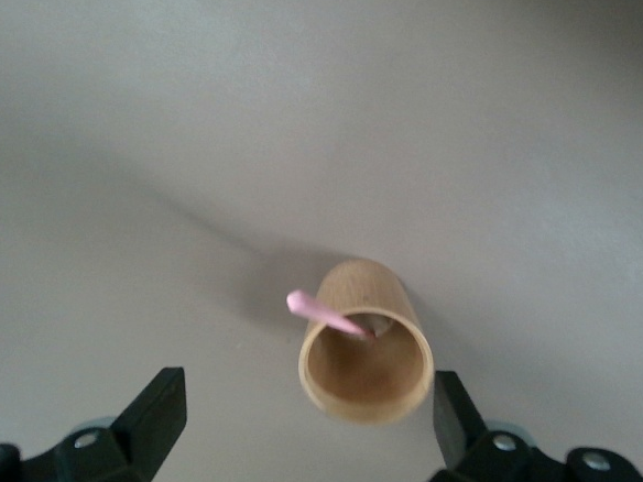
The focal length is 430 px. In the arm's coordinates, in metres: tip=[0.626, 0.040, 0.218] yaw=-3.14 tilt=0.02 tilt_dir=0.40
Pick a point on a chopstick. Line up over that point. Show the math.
Chopstick: pixel (328, 317)
Where the gripper would land: (325, 306)
Gap right in the picture: about 0.002 m
Gap up in the picture: about -0.006 m
Picture right, in the arm's axes = (cos(yaw), sin(yaw)) = (cos(-3.14), sin(-3.14)) = (-1.000, -0.002)
Picture up, in the arm's axes = (-sin(yaw), cos(yaw)) = (0.002, -1.000)
Move = gap right * picture right + gap up * picture up = 0.002 * (-1.000, -0.002) + (-0.006) * (0.002, -1.000) = (-0.002, 0.006) m
New position = tip + move = (0.626, 0.040) + (-0.002, 0.006) = (0.624, 0.046) m
Distance to move = sqrt((-0.002)^2 + 0.006^2) = 0.006 m
Lined up to begin with (within 0.02 m)? 0.006 < 0.02, so yes
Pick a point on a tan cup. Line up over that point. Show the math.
Tan cup: pixel (368, 344)
Where the gripper would land: (325, 306)
Gap right in the picture: about 0.030 m
Gap up in the picture: about -0.069 m
Picture right, in the arm's axes = (cos(yaw), sin(yaw)) = (cos(-3.14), sin(-3.14)) = (-1.000, -0.002)
Picture up, in the arm's axes = (-sin(yaw), cos(yaw)) = (0.002, -1.000)
Move = gap right * picture right + gap up * picture up = 0.030 * (-1.000, -0.002) + (-0.069) * (0.002, -1.000) = (-0.030, 0.069) m
New position = tip + move = (0.626, 0.040) + (-0.030, 0.069) = (0.596, 0.109) m
Distance to move = sqrt((-0.030)^2 + 0.069^2) = 0.075 m
Lined up to begin with (within 0.02 m)? 0.075 >= 0.02, so no
